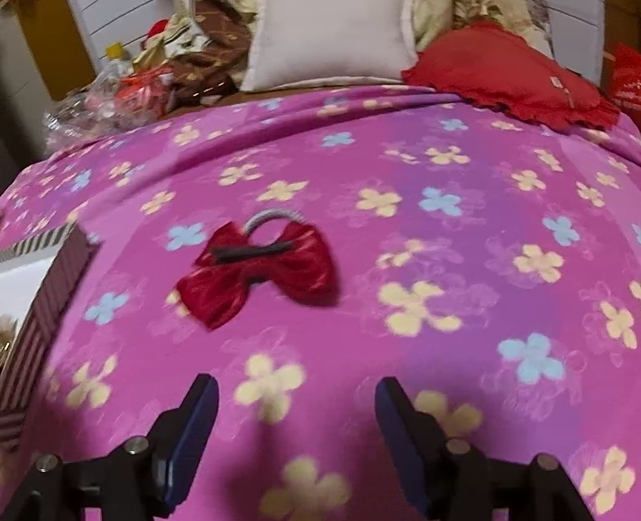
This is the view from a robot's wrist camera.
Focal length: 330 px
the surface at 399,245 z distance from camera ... 223 mm
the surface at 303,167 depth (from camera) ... 318 mm
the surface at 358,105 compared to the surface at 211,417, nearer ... the surface at 211,417
